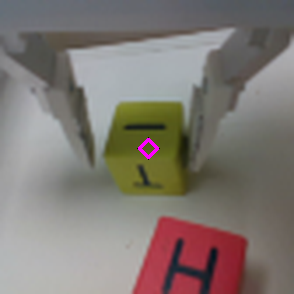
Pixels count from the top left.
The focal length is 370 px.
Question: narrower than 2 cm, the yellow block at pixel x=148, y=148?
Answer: No

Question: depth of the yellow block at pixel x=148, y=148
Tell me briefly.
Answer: Looks like 18.3 cm.

